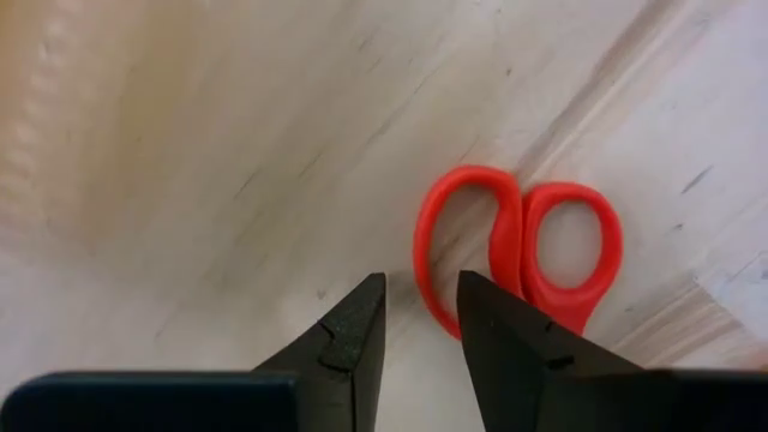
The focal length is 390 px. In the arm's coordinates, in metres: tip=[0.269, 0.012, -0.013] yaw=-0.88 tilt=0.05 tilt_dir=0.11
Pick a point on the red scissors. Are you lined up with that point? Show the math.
Red scissors: at (519, 247)
Where the gripper would land: (423, 287)
Error right in the image ≈ 0.026 m
Error up in the image ≈ 0.012 m
Image right, in the arm's axes = (cos(yaw), sin(yaw)) = (cos(-0.88), sin(-0.88)) = (0.637, -0.771)
Image up, in the arm's axes = (-sin(yaw), cos(yaw)) = (0.771, 0.637)
Move = error right × image right + error up × image up = 0.026 × (0.637, -0.771) + 0.012 × (0.771, 0.637) = (0.026, -0.012) m
New position = tip + move = (0.269, 0.012) + (0.026, -0.012) = (0.295, 0.000) m
Length of the move = √(0.026² + (-0.012)²) = 0.029 m
Lined up (within 0.02 m)? 0.029 ≥ 0.02, so no
